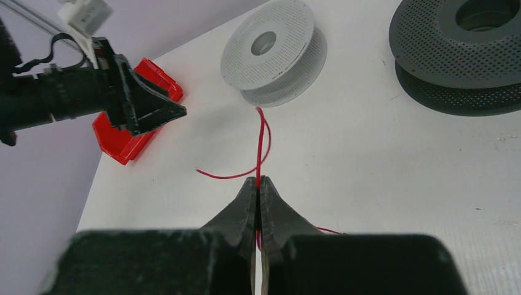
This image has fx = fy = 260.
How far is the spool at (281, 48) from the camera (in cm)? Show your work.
Actual span ≈ 17.1 cm
Endpoints: (240, 90), (313, 17)
Span in pixels = √((313 - 240)² + (90 - 17)²) = 103 px
Depth = focal length × actual span / span in pixels = 260 × 17.1 / 103 = 43.2 cm
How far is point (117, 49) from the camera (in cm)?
87.1
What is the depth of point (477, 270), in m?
0.262
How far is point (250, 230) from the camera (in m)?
0.076
